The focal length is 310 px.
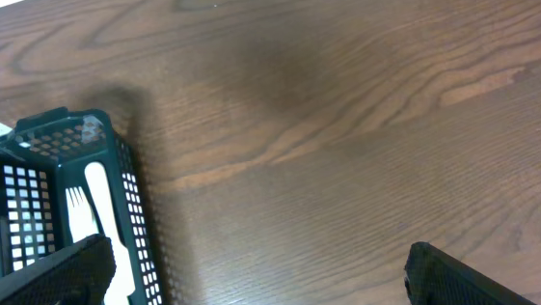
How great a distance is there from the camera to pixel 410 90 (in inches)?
15.81

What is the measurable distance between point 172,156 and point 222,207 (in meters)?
0.09

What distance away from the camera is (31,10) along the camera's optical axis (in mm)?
436

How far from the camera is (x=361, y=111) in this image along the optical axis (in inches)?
15.58

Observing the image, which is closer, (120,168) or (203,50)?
(120,168)

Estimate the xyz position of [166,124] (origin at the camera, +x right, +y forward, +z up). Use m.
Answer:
(-0.133, 0.394, 0.036)

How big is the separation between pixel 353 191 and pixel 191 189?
0.19 metres

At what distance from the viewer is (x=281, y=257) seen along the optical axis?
357mm

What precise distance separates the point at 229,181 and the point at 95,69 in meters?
0.24

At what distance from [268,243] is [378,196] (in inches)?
5.49

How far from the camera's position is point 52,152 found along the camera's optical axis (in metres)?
0.35

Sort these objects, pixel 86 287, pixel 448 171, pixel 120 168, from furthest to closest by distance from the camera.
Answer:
1. pixel 448 171
2. pixel 120 168
3. pixel 86 287

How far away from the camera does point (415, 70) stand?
0.41m

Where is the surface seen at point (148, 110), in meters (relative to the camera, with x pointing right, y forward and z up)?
(-0.158, 0.399, 0.055)

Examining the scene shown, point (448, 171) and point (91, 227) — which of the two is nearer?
point (91, 227)

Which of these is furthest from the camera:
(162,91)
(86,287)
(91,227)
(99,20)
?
(99,20)

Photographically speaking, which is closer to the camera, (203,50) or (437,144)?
(437,144)

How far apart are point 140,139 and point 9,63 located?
22.9 cm

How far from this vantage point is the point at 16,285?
63 millimetres

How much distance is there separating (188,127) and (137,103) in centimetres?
7.8

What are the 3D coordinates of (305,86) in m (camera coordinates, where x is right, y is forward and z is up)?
(0.044, 0.405, 0.085)

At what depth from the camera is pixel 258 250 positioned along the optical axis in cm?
35.9

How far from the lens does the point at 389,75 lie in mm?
407
